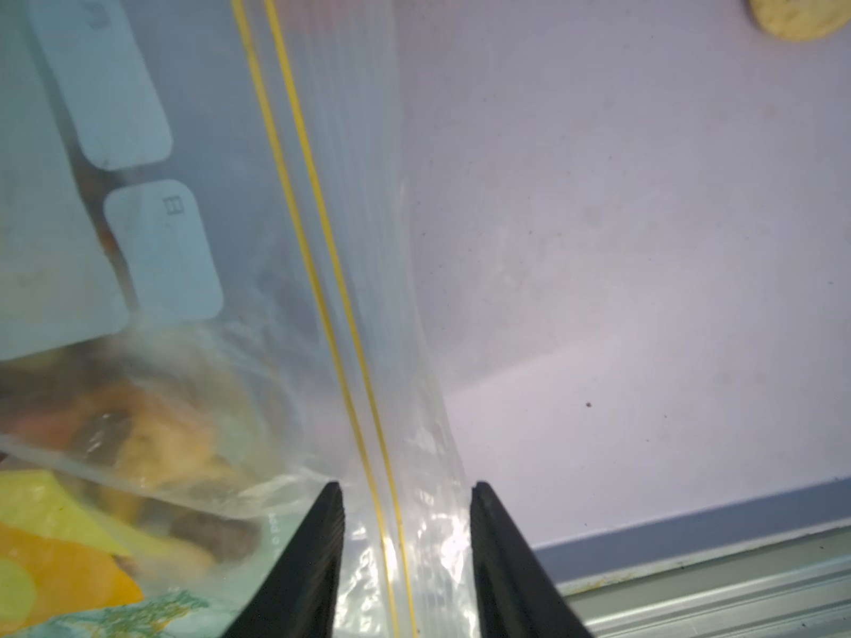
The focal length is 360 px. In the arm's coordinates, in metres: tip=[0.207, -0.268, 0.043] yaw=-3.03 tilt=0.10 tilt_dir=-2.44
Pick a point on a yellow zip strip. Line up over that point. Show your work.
Yellow zip strip: at (363, 455)
Where the gripper would land: (391, 412)
Error right in the picture ≈ -0.011 m
Error up in the picture ≈ -0.010 m
Picture right, in the arm's axes = (cos(yaw), sin(yaw)) = (cos(-3.03), sin(-3.03)) = (-0.994, -0.111)
Picture up, in the arm's axes = (-sin(yaw), cos(yaw)) = (0.111, -0.994)
Move = error right * picture right + error up * picture up = -0.011 * (-0.994, -0.111) + (-0.010) * (0.111, -0.994) = (0.010, 0.011) m
New position = tip + move = (0.207, -0.268) + (0.010, 0.011) = (0.217, -0.257) m
Length of the move = sqrt(0.010^2 + 0.011^2) = 0.015 m
Lined up before moving (within 0.02 m)? 0.015 < 0.02, so yes
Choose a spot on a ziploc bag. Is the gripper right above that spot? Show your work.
Ziploc bag: at (58, 144)
Where the gripper would land: (391, 412)
Error right in the picture ≈ -0.077 m
Error up in the picture ≈ 0.082 m
Picture right, in the arm's axes = (cos(yaw), sin(yaw)) = (cos(-3.03), sin(-3.03)) = (-0.994, -0.111)
Picture up, in the arm's axes = (-sin(yaw), cos(yaw)) = (0.111, -0.994)
Move = error right * picture right + error up * picture up = -0.077 * (-0.994, -0.111) + 0.082 * (0.111, -0.994) = (0.086, -0.073) m
New position = tip + move = (0.207, -0.268) + (0.086, -0.073) = (0.293, -0.341) m
Length of the move = sqrt(0.086^2 + (-0.073)^2) = 0.113 m
Lined up (within 0.02 m)? 0.113 >= 0.02, so no
